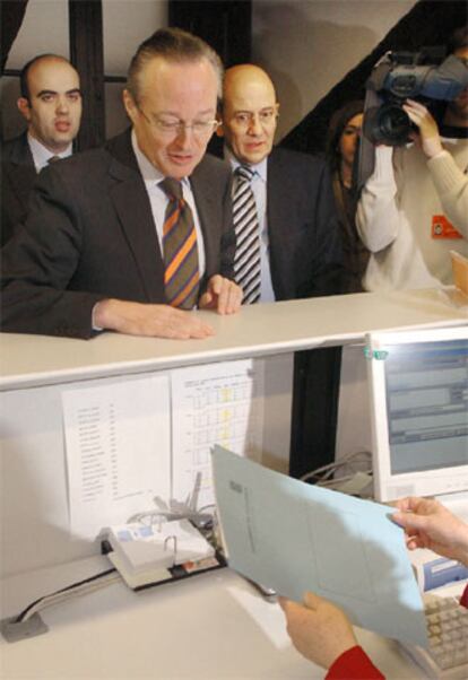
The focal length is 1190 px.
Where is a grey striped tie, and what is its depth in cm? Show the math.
Location: (247, 236)
Edges: (242, 165), (249, 304)
Span in the image = sqrt((249 - 242)^2 + (304 - 165)^2) = 139 px
True span: about 28.5 cm
Distance = focal length * true span / span in the image = 1190 * 28.5 / 139 = 244.0 cm
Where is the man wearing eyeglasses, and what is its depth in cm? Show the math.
Location: (278, 200)
Edges: (240, 67), (303, 295)
Span in the image = sqrt((303 - 240)^2 + (295 - 67)^2) = 237 px
True span: about 48.9 cm
Distance = focal length * true span / span in the image = 1190 * 48.9 / 237 = 245.5 cm
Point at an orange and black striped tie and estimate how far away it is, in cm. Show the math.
Location: (180, 249)
Edges: (174, 180), (184, 308)
Span in the image = sqrt((184 - 174)^2 + (308 - 180)^2) = 128 px
True span: about 25.5 cm
Distance = focal length * true span / span in the image = 1190 * 25.5 / 128 = 237.1 cm
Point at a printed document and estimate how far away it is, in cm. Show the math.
Location: (319, 546)
Edges: (215, 480), (423, 613)
Span in the image = sqrt((423 - 215)^2 + (613 - 480)^2) = 247 px
True span: about 35.1 cm
Distance = focal length * true span / span in the image = 1190 * 35.1 / 247 = 169.1 cm
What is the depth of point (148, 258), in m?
2.312
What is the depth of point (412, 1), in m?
2.468
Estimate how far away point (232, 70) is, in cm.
230.1
